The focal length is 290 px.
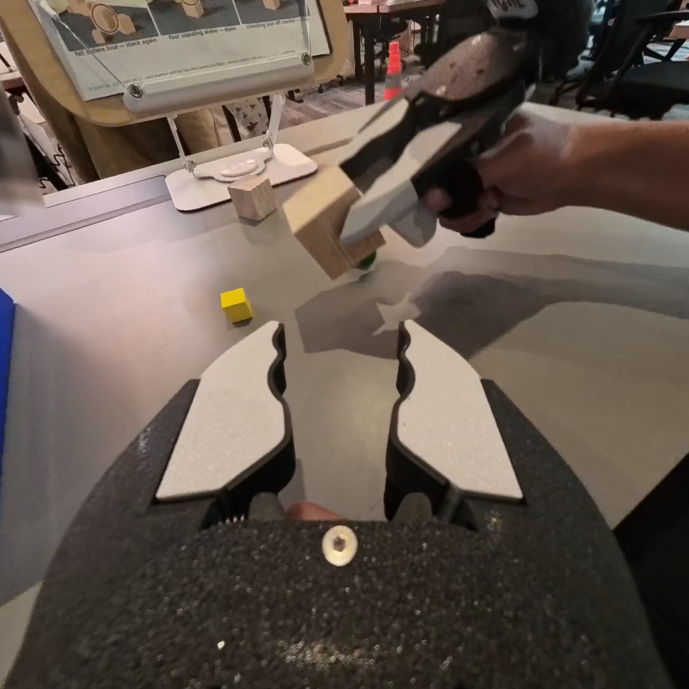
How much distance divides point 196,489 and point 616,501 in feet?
0.68

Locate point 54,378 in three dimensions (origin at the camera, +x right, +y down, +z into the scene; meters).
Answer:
(-0.242, 0.028, 0.241)

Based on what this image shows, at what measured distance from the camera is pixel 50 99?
104.8cm

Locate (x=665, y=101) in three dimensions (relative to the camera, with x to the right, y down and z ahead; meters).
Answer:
(1.587, -1.205, 1.431)

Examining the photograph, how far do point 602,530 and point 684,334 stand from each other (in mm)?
262

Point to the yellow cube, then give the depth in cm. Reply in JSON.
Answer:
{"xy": [235, 305], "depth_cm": 25.1}

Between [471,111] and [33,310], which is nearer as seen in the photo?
[471,111]

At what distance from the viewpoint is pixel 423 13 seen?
211.6cm

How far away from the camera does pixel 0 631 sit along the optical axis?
0.467 ft

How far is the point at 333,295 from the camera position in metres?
0.28

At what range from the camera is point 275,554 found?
0.157 feet

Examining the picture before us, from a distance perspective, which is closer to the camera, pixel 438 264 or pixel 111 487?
pixel 111 487

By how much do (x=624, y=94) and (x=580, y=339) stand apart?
2198mm

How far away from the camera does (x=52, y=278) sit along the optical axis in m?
0.33

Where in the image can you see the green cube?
(367, 262)

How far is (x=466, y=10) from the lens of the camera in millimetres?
2088

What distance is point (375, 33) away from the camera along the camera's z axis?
7.071ft

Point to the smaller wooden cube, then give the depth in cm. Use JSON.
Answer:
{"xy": [253, 197], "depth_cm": 35.4}

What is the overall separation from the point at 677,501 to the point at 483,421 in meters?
0.17

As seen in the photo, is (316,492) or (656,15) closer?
(316,492)
